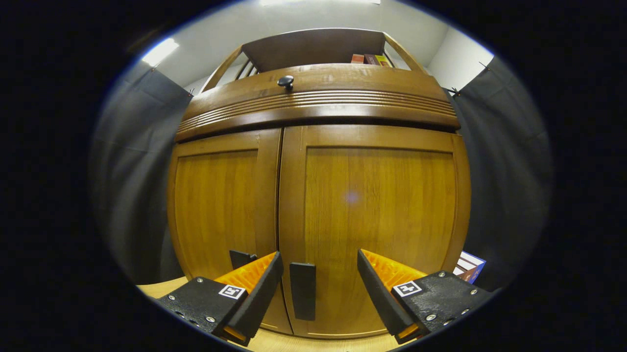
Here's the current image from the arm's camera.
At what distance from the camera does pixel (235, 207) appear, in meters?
0.219

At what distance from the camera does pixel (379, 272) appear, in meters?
0.096

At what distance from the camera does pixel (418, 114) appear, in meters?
0.179

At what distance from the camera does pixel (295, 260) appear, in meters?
0.188

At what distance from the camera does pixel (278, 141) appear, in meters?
0.211

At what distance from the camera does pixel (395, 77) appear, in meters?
0.199

